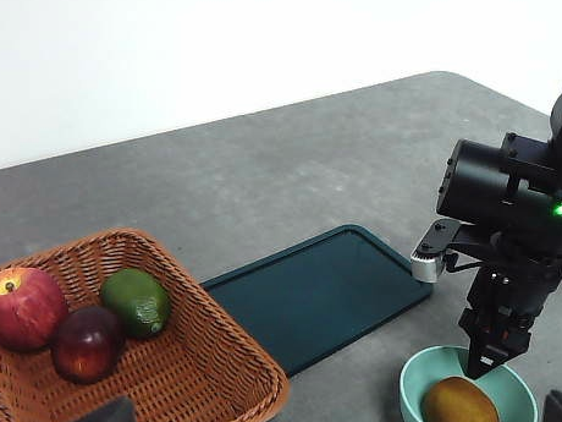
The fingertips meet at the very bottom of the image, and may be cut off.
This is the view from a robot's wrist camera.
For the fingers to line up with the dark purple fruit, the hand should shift 22.0 centimeters to the left.
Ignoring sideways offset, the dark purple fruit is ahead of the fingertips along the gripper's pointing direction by 32.1 centimeters.
